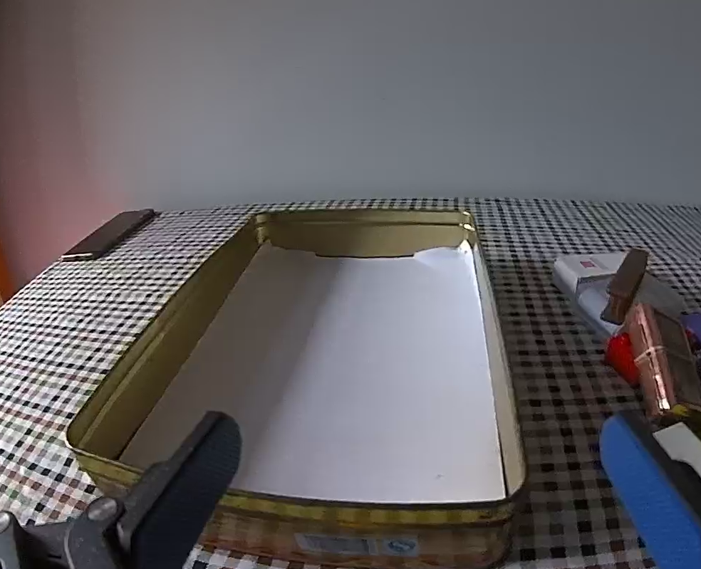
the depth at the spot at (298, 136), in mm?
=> 577 mm.
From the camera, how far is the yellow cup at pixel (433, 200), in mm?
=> I can't tell, because I don't see any yellow cup.
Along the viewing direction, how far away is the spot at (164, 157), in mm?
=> 616 mm.
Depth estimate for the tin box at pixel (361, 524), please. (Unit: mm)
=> 129 mm.
